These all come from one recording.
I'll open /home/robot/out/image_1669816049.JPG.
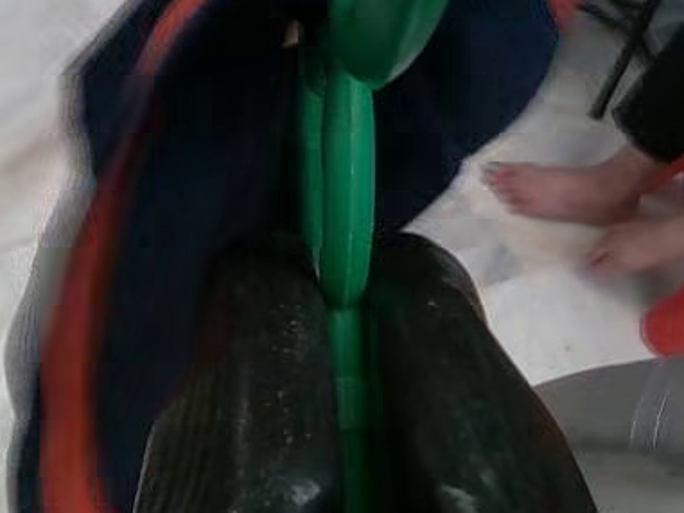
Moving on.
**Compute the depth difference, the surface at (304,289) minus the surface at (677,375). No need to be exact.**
-11 inches

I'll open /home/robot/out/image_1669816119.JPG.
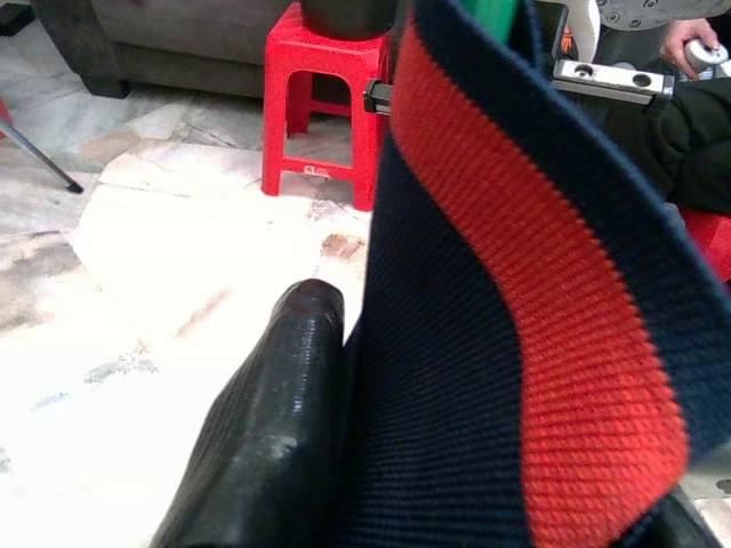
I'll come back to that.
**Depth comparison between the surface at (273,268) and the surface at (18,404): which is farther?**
the surface at (273,268)

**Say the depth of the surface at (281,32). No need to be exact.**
42 inches

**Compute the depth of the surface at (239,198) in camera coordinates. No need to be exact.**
50 inches

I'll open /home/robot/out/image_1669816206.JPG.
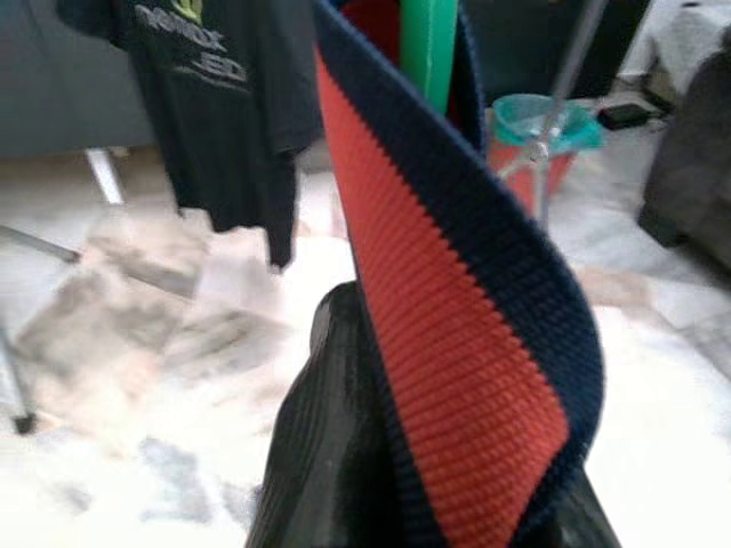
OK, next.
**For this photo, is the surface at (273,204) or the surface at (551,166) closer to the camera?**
the surface at (273,204)

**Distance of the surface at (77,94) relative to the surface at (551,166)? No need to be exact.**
42 inches

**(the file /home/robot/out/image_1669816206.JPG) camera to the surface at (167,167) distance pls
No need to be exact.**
31 inches

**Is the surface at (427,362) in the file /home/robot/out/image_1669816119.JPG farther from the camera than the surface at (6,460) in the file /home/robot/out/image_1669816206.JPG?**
nope

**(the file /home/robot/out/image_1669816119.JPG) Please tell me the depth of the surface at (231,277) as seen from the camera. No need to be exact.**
43 inches

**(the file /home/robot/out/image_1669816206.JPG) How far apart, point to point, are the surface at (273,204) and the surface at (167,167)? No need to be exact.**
9 inches

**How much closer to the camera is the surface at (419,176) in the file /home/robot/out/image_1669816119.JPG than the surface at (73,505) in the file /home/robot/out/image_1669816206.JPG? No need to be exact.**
26 inches

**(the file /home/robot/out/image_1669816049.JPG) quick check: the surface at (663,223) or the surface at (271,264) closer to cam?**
the surface at (271,264)

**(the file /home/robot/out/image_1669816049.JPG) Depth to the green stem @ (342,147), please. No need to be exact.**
3 inches

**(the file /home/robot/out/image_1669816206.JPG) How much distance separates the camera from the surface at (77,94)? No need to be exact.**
36 inches

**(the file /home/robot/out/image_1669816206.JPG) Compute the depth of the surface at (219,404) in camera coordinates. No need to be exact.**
33 inches

